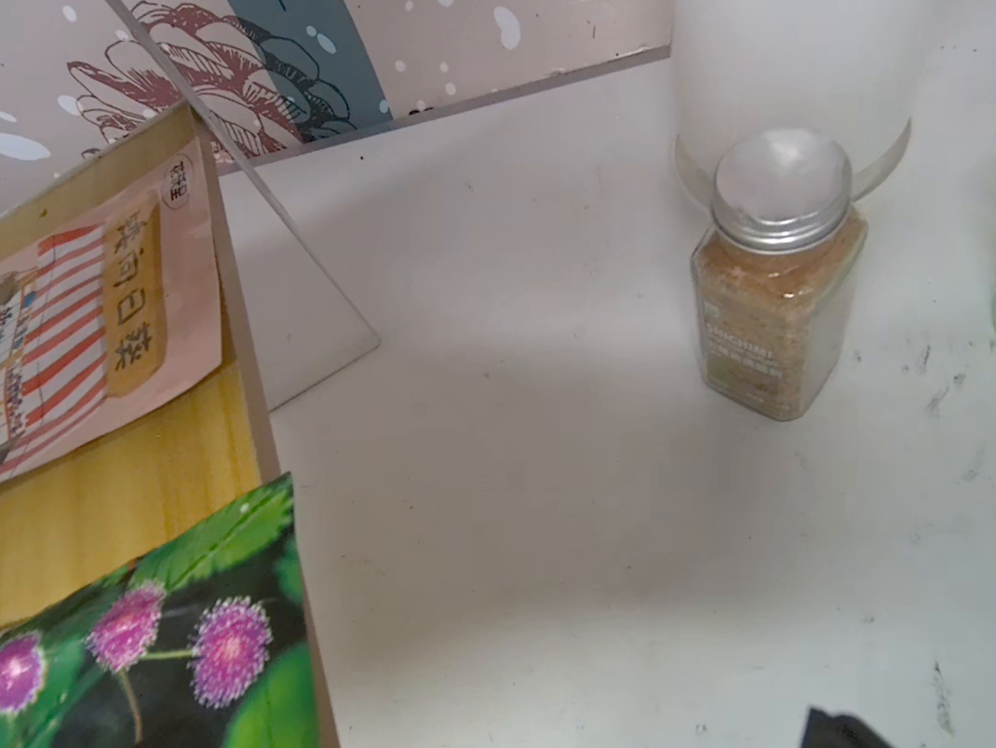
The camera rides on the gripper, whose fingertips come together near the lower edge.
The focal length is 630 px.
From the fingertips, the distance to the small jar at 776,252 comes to 0.17 meters.
